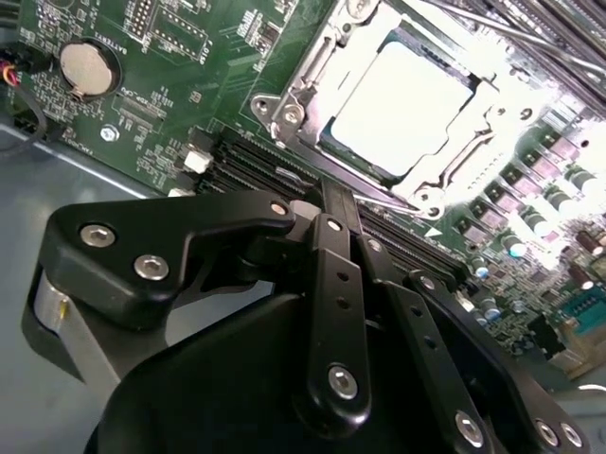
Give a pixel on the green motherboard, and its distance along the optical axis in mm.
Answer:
(171, 85), 155 mm

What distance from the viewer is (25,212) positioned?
0.167m

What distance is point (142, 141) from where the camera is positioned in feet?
0.554

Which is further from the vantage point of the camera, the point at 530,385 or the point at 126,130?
the point at 126,130

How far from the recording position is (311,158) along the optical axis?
0.167 m

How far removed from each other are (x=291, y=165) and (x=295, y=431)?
0.125m

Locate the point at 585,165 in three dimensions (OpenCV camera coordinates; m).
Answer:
(0.127, -0.026, 0.166)

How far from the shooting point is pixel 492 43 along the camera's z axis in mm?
140

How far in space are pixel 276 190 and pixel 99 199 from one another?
0.079m

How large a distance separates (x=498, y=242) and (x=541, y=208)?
0.99 inches

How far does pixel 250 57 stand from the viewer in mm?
148

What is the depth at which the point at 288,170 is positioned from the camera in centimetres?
17.1

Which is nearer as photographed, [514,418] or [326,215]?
[514,418]

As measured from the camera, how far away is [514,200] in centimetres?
16.9

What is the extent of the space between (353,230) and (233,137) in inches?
2.70

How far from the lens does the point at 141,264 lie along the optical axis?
7.3cm

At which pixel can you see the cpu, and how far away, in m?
(402, 105), 0.148 m

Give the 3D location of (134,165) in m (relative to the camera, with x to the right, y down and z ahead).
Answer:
(-0.078, -0.028, 0.175)

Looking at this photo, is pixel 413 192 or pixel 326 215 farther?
pixel 413 192
